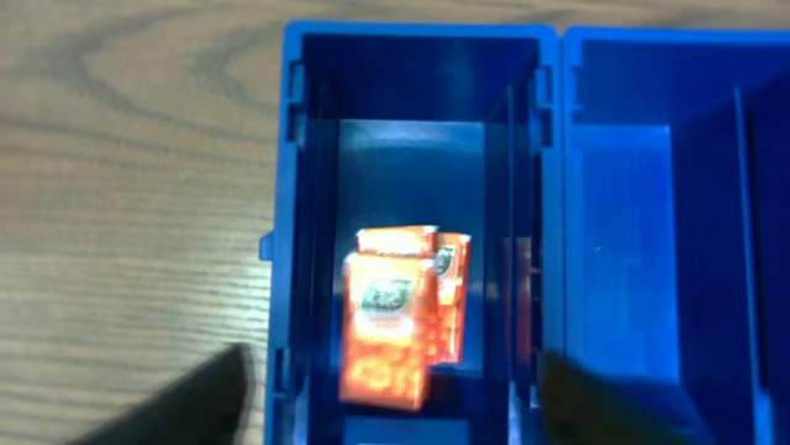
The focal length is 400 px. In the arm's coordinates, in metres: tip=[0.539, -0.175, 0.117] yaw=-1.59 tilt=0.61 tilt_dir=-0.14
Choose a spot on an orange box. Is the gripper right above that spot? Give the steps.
Orange box: at (390, 282)
Going straight down, the gripper lands at: (383, 330)
Offset right in the picture ≈ 0.003 m
Offset up in the picture ≈ 0.021 m
Picture right, in the arm's axes = (cos(yaw), sin(yaw)) = (cos(-1.59), sin(-1.59)) = (-0.019, -1.000)
Picture up, in the arm's axes = (-sin(yaw), cos(yaw)) = (1.000, -0.019)
Move = offset right × picture right + offset up × picture up = 0.003 × (-0.019, -1.000) + 0.021 × (1.000, -0.019) = (0.021, -0.003) m
New position = tip + move = (0.539, -0.175) + (0.021, -0.003) = (0.560, -0.178) m
Distance to move = √(0.021² + (-0.003)²) = 0.021 m
Lined up (within 0.02 m)? 0.021 ≥ 0.02, so no
